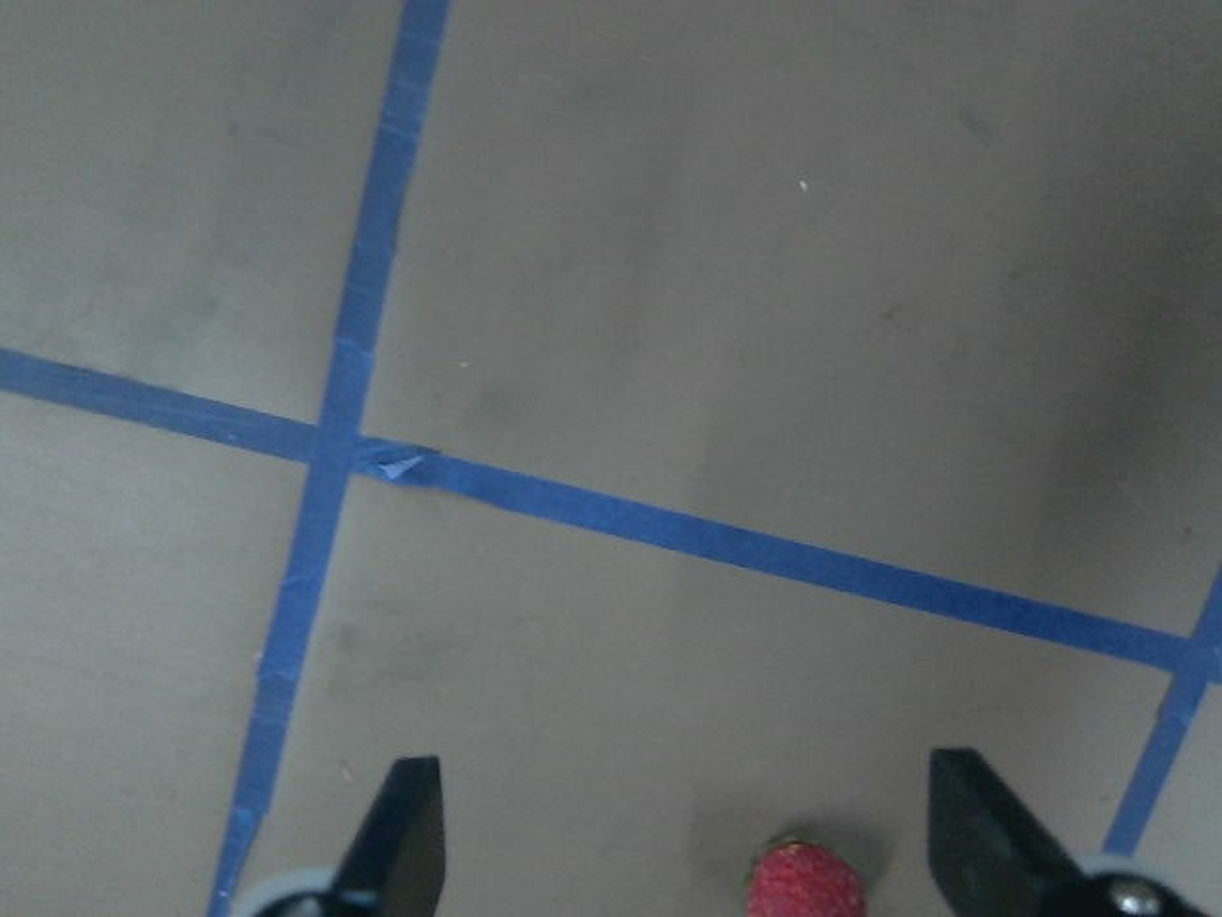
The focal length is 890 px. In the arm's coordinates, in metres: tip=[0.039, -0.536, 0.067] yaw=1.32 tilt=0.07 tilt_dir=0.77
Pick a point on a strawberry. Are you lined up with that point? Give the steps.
Strawberry: pixel (799, 879)
Spot straight below the gripper: (647, 646)
Gap right in the picture ≈ 0.036 m
Gap up in the picture ≈ -0.057 m
Picture right, in the arm's axes = (cos(yaw), sin(yaw)) = (cos(1.32), sin(1.32)) = (0.248, 0.969)
Picture up, in the arm's axes = (-sin(yaw), cos(yaw)) = (-0.969, 0.248)
Move = gap right * picture right + gap up * picture up = 0.036 * (0.248, 0.969) + (-0.057) * (-0.969, 0.248) = (0.064, 0.021) m
Goal = tip + move = (0.039, -0.536) + (0.064, 0.021) = (0.103, -0.515) m
Length of the move = sqrt(0.064^2 + 0.021^2) = 0.067 m
Lined up (within 0.02 m)? 0.067 >= 0.02, so no
